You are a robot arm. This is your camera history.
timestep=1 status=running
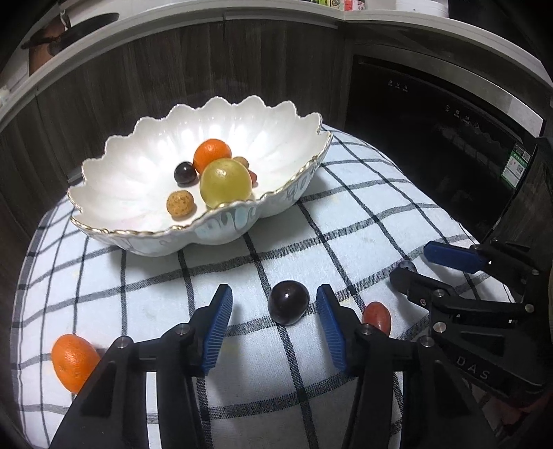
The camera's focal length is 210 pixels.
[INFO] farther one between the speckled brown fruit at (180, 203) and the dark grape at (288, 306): the speckled brown fruit
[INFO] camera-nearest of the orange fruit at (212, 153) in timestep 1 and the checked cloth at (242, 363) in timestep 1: the checked cloth
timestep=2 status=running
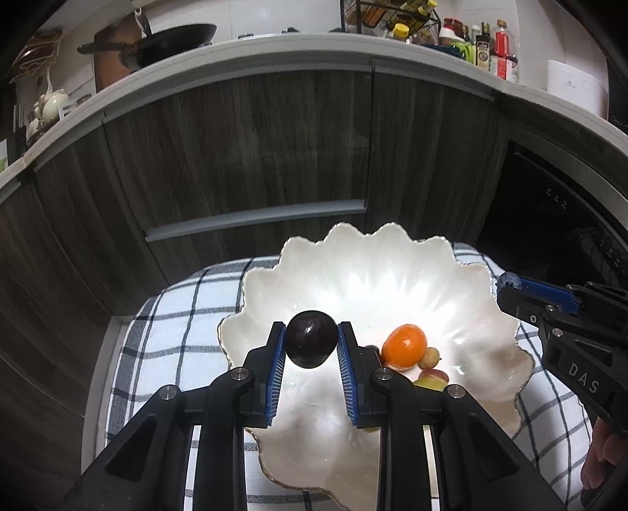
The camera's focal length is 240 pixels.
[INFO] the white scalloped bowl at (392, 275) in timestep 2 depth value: 0.276 meters
